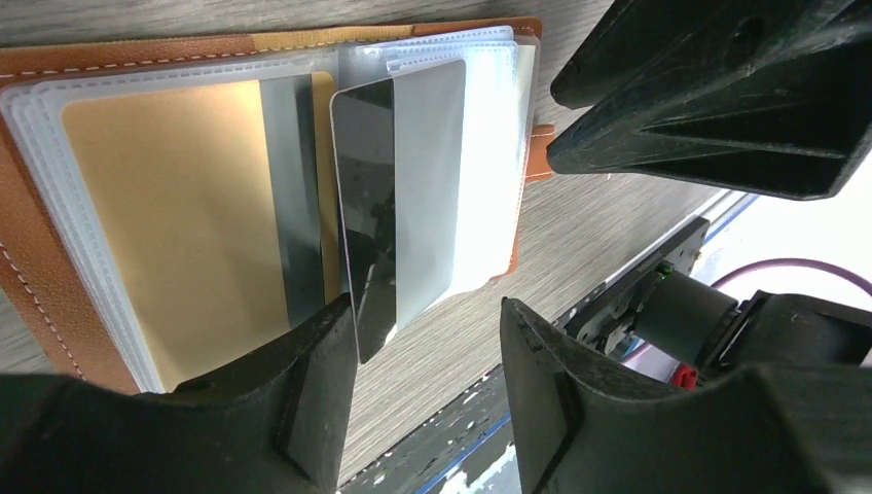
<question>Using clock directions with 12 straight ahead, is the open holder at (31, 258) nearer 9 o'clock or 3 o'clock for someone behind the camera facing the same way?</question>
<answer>9 o'clock</answer>
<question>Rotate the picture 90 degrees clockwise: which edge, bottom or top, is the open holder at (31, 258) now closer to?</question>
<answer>top</answer>
